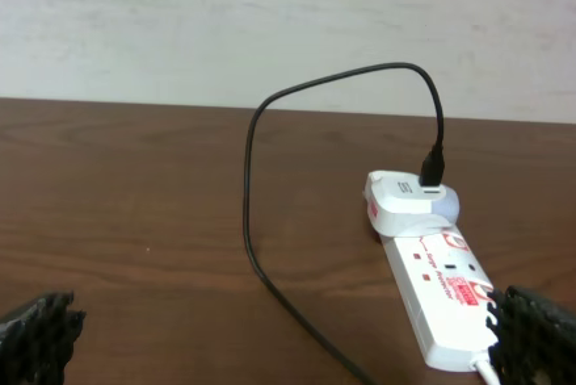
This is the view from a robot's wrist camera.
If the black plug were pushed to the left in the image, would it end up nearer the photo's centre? Yes.
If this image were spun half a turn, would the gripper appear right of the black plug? Yes.
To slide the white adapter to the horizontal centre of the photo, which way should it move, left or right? Left.
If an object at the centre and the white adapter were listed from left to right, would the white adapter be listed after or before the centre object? After.
